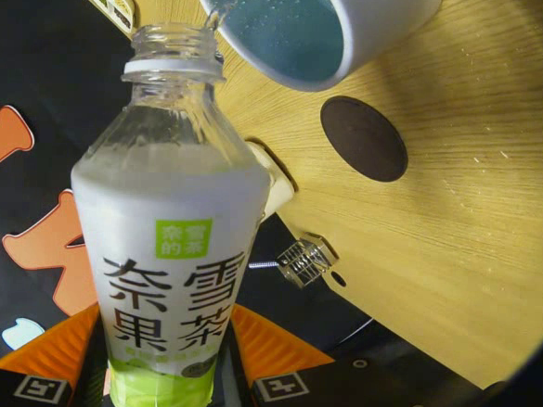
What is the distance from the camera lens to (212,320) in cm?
9.9

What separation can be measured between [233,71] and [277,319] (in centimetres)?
84.0

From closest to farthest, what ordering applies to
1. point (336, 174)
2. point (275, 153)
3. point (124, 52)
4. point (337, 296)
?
point (336, 174) < point (275, 153) < point (124, 52) < point (337, 296)

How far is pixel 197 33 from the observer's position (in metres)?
0.076

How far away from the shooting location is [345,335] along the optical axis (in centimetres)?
105.7

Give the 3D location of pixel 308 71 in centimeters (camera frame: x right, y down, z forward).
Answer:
(2.2, -6.8, 13.1)

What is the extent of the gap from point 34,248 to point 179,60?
0.839 metres

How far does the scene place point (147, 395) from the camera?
0.108 m

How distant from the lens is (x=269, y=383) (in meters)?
0.079

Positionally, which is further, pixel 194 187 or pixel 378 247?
pixel 378 247

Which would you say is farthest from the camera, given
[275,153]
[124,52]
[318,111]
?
[124,52]

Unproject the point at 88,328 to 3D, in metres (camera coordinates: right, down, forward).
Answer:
(-0.070, 0.063, 0.101)

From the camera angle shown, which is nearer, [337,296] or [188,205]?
[188,205]

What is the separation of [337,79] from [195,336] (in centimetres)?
12.7

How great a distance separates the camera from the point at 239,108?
0.488m

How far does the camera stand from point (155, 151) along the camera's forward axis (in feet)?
0.238

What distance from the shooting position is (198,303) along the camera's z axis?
8.9 centimetres

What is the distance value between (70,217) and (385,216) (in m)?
0.712

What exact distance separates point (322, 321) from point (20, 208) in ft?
3.435

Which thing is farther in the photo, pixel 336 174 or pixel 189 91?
pixel 336 174

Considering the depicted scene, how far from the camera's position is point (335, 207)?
21.30 inches

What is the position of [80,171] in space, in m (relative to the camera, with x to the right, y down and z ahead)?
(-0.051, -0.009, 0.070)
